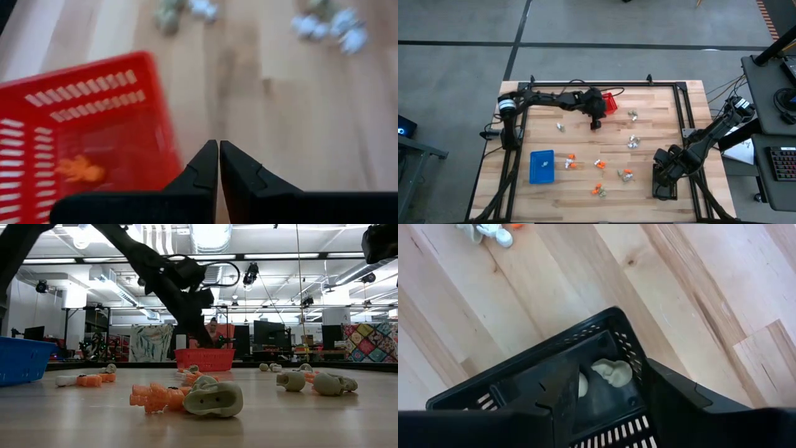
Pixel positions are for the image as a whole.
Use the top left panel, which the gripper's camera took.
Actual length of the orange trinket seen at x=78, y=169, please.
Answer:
4 centimeters.
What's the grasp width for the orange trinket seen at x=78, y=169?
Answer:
2 centimeters.
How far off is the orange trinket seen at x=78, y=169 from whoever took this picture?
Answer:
16 centimeters.
